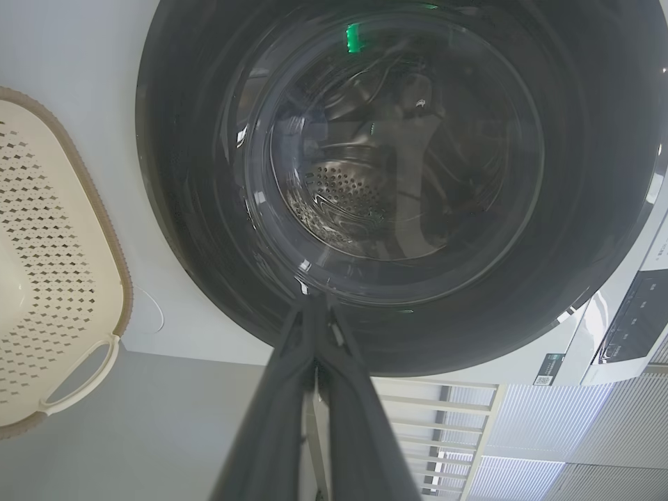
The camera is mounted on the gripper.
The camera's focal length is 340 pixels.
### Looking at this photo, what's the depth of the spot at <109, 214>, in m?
0.391 m

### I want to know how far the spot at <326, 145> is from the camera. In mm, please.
349 mm

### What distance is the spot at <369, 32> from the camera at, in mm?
272 mm

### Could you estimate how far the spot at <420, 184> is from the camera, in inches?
14.0 in

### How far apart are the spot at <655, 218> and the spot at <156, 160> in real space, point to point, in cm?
45.8 cm

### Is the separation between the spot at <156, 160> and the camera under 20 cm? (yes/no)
No

